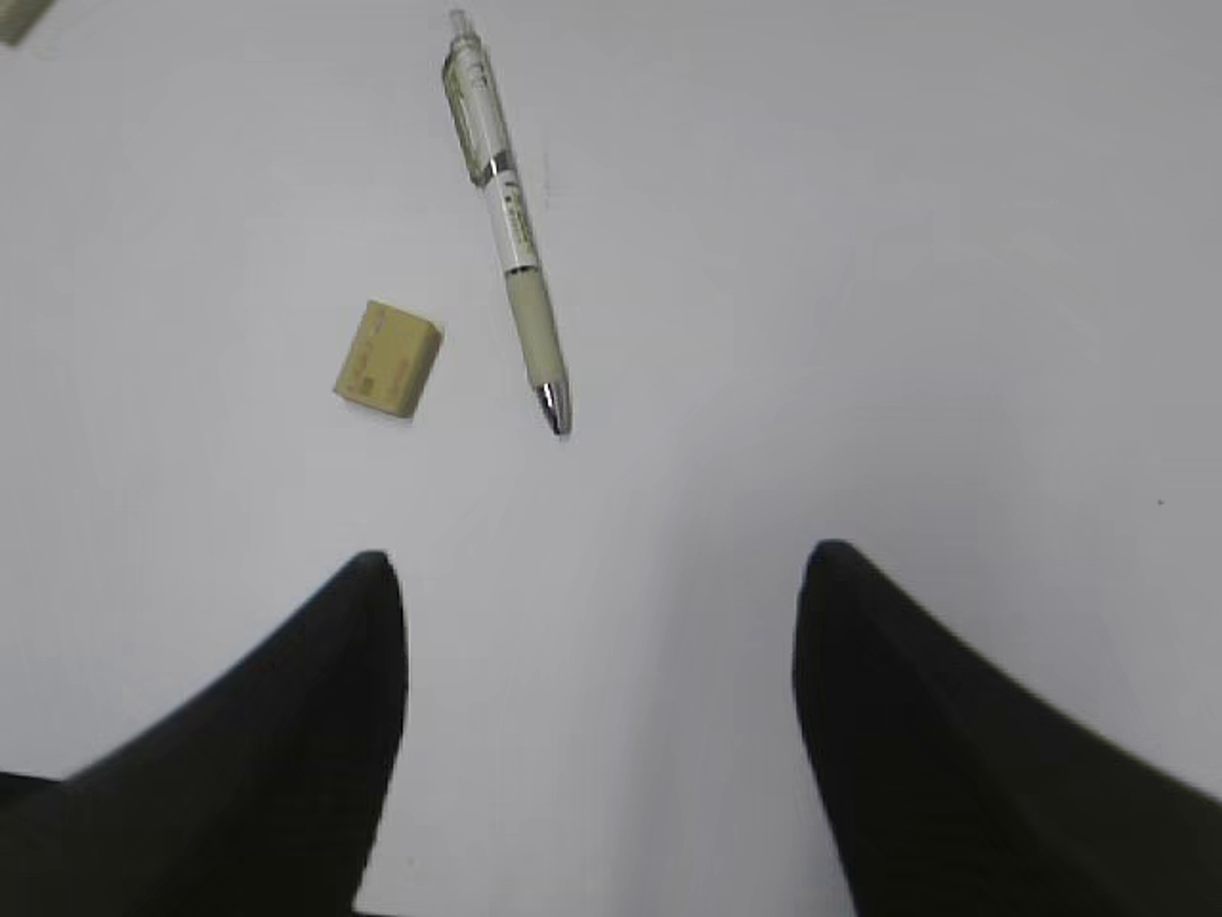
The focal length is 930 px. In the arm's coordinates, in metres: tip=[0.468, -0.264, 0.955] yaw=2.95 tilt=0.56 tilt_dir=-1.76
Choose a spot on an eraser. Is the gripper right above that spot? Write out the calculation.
Eraser: at (392, 354)
Where the gripper would land: (595, 577)
Error right in the picture ~ -0.062 m
Error up in the picture ~ 0.069 m
Picture right, in the arm's axes = (cos(yaw), sin(yaw)) = (cos(2.95), sin(2.95)) = (-0.982, 0.190)
Picture up, in the arm's axes = (-sin(yaw), cos(yaw)) = (-0.190, -0.982)
Move = error right * picture right + error up * picture up = -0.062 * (-0.982, 0.190) + 0.069 * (-0.190, -0.982) = (0.048, -0.080) m
Goal = tip + move = (0.468, -0.264) + (0.048, -0.080) = (0.516, -0.344) m
Length of the move = sqrt(0.048**2 + (-0.080)**2) = 0.093 m
Lined up (within 0.02 m)? 0.093 >= 0.02, so no
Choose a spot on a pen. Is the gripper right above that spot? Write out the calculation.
Pen: at (468, 81)
Where the gripper would land: (595, 577)
Error right in the picture ~ -0.040 m
Error up in the picture ~ 0.161 m
Picture right, in the arm's axes = (cos(yaw), sin(yaw)) = (cos(2.95), sin(2.95)) = (-0.982, 0.190)
Picture up, in the arm's axes = (-sin(yaw), cos(yaw)) = (-0.190, -0.982)
Move = error right * picture right + error up * picture up = -0.040 * (-0.982, 0.190) + 0.161 * (-0.190, -0.982) = (0.009, -0.166) m
Goal = tip + move = (0.468, -0.264) + (0.009, -0.166) = (0.477, -0.430) m
Length of the move = sqrt(0.009**2 + (-0.166)**2) = 0.166 m
Lined up (within 0.02 m)? 0.166 >= 0.02, so no
